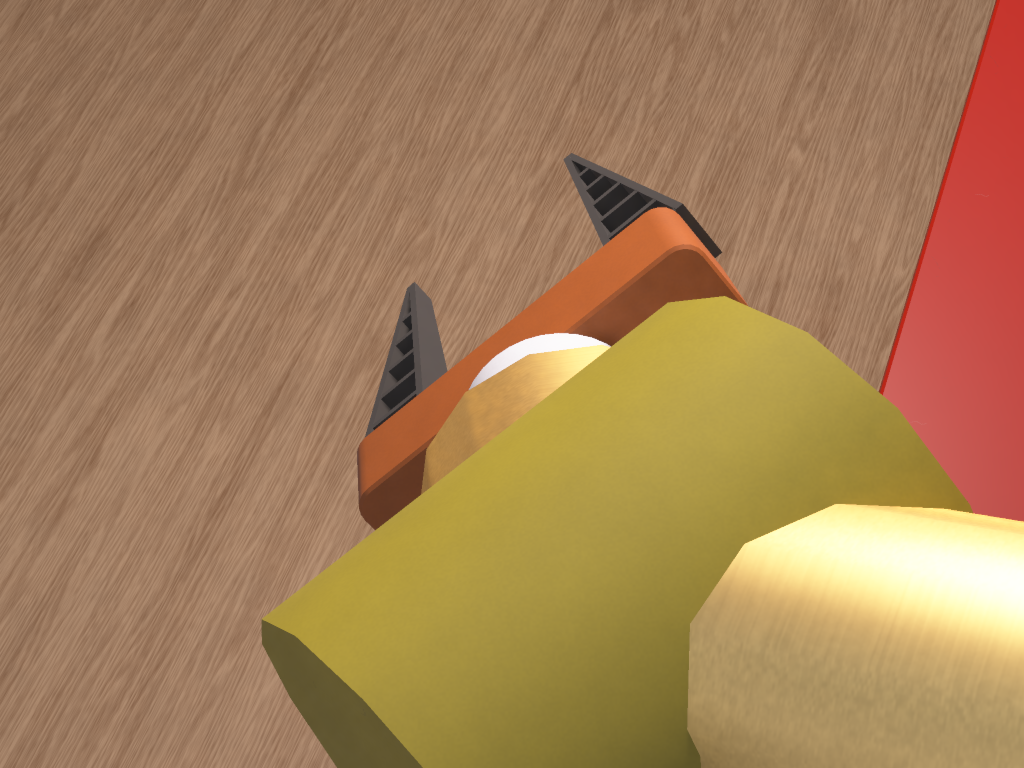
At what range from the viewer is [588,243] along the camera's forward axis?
6.835 ft

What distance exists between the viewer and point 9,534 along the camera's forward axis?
6.096ft

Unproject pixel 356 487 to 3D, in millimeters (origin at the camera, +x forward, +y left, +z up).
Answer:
(1888, 193, -128)

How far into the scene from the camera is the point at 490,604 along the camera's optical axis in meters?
0.272

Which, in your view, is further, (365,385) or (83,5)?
(83,5)

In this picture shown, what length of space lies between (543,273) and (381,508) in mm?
1640

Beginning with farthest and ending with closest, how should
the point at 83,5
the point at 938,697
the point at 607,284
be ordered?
the point at 83,5
the point at 607,284
the point at 938,697

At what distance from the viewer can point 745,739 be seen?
0.858 feet

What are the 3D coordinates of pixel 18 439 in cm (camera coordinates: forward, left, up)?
(192.8, 62.4, -7.0)

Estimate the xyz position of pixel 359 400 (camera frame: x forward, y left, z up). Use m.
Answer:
(1.954, 0.196, -0.021)

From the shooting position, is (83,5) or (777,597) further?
(83,5)

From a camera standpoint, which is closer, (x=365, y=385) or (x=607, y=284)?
(x=607, y=284)

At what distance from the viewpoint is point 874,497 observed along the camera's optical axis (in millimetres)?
287

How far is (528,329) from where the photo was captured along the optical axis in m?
0.432

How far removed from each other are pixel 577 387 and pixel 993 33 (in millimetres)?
891

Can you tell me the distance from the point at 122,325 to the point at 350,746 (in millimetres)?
1781

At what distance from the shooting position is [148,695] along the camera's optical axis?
1749 mm

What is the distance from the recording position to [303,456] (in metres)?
1.912

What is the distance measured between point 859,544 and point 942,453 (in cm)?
68.2

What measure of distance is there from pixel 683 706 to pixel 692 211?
6.164 ft

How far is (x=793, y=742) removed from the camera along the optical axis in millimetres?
257

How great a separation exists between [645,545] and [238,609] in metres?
1.584

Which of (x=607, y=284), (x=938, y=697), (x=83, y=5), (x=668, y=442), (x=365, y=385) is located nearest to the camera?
(x=938, y=697)
